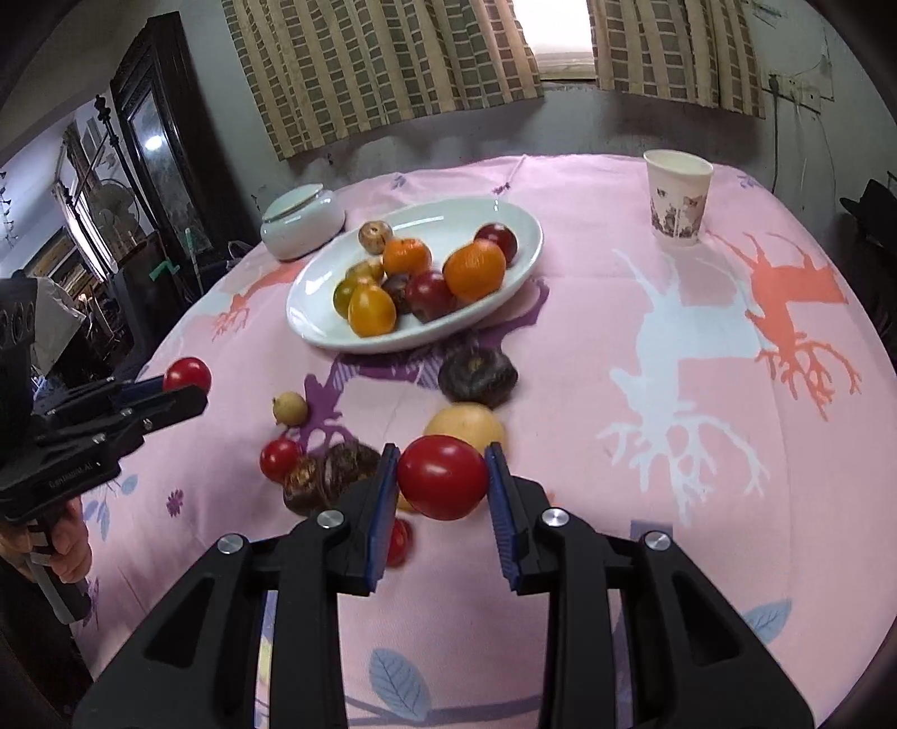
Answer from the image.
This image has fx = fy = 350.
1. If this scene were split into depth-ordered layers for compositing, would the layer for the large yellow fruit located at (471,424) sit above the layer for the red cherry tomato located at (440,474)?
no
2. Numbering the items starting from the image's right edge, which gets number 1, the paper cup or the large yellow fruit located at (471,424)?
the paper cup
3. If a line-scan sensor read this frame column by column starting from the right edge, which would it capture first, the large yellow fruit located at (471,424) or the paper cup?
the paper cup
4. With view-space z negative in front of the camera, would the red cherry tomato located at (440,474) or the paper cup have a z of smaller magnitude? Answer the paper cup or the red cherry tomato located at (440,474).
the red cherry tomato
